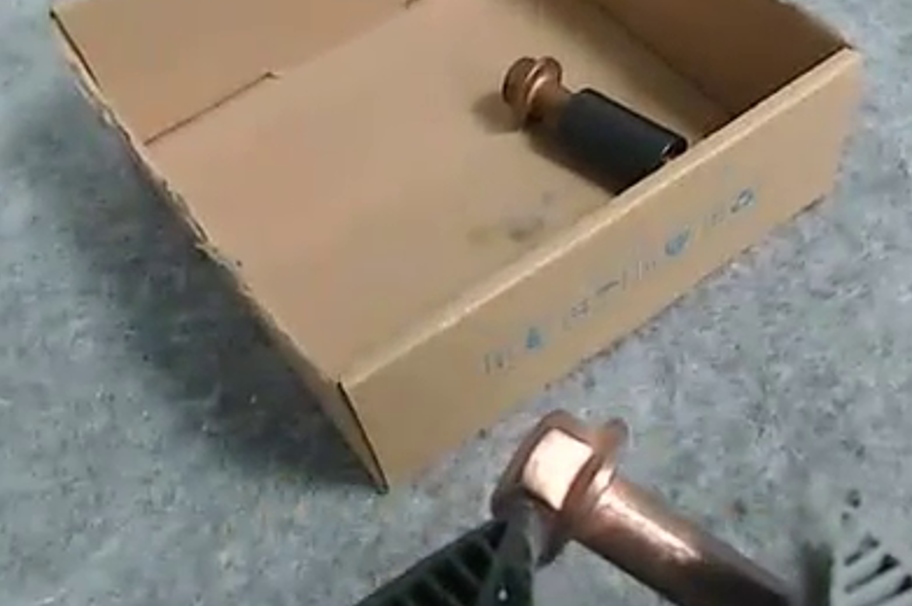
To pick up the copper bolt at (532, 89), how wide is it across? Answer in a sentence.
The estimated width of the copper bolt at (532, 89) is 16 mm.
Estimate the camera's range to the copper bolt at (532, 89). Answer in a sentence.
The copper bolt at (532, 89) appears at a camera distance of 294 mm.
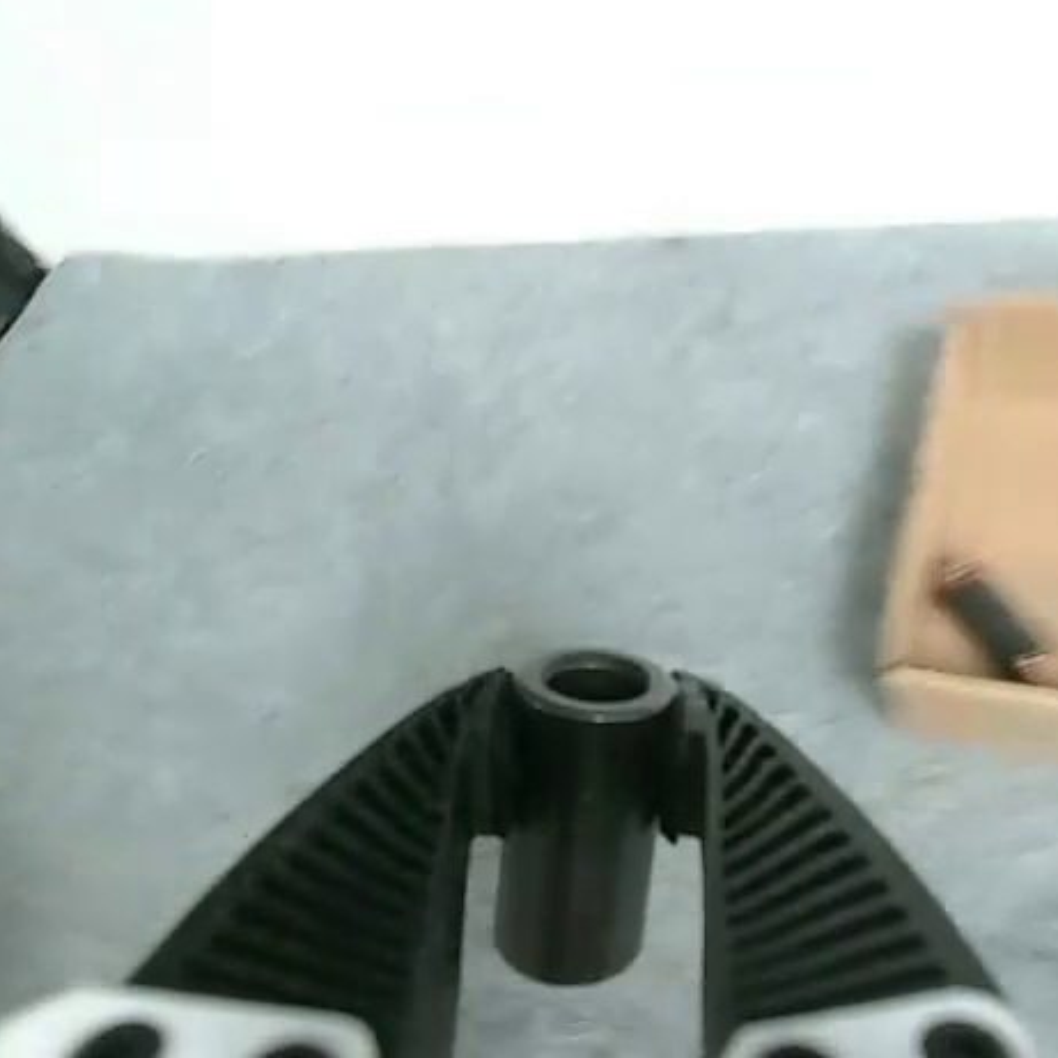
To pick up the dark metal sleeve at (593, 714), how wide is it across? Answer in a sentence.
The estimated width of the dark metal sleeve at (593, 714) is 17 mm.
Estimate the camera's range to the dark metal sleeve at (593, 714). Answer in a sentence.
The dark metal sleeve at (593, 714) appears at a camera distance of 113 mm.
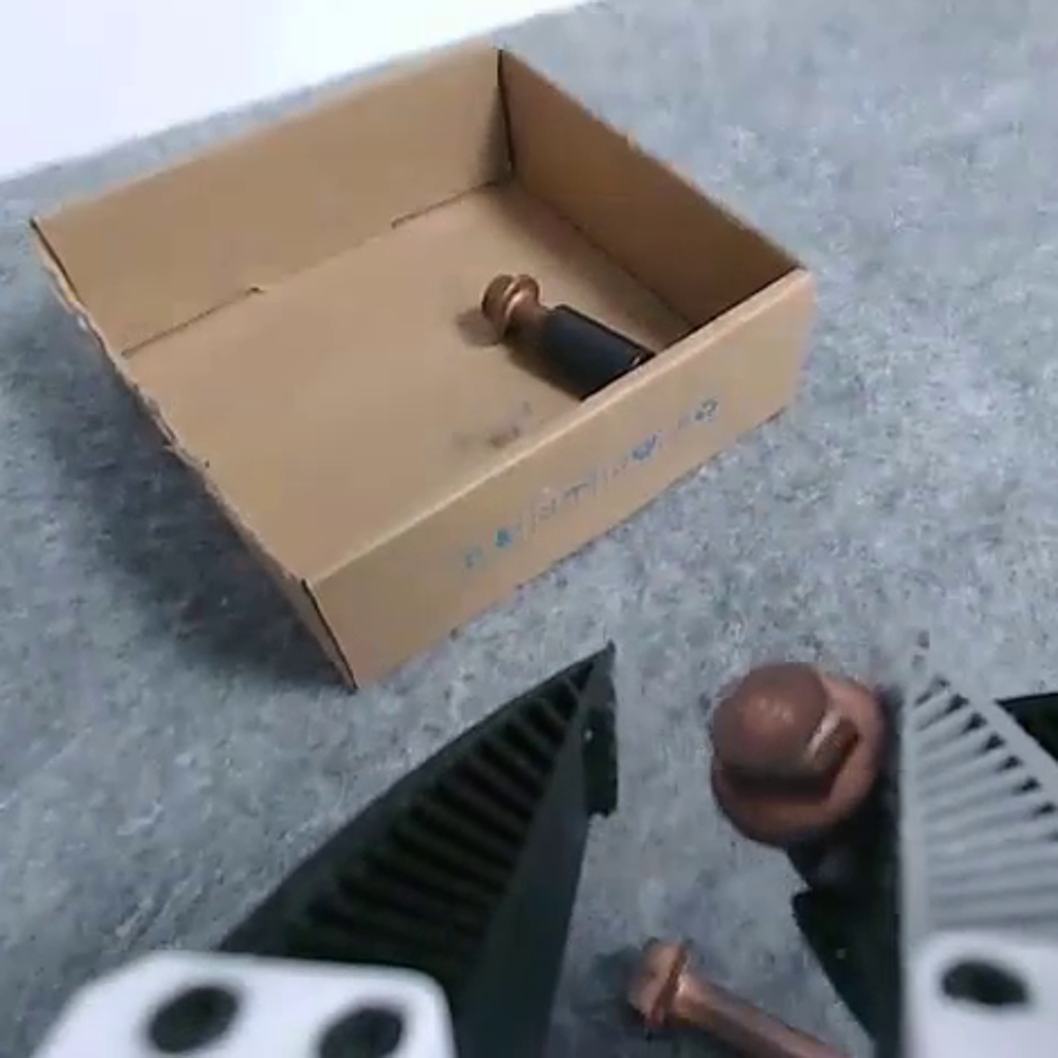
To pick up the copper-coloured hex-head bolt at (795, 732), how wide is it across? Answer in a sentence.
The estimated width of the copper-coloured hex-head bolt at (795, 732) is 19 mm.
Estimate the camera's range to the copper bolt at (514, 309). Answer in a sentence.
The copper bolt at (514, 309) appears at a camera distance of 298 mm.
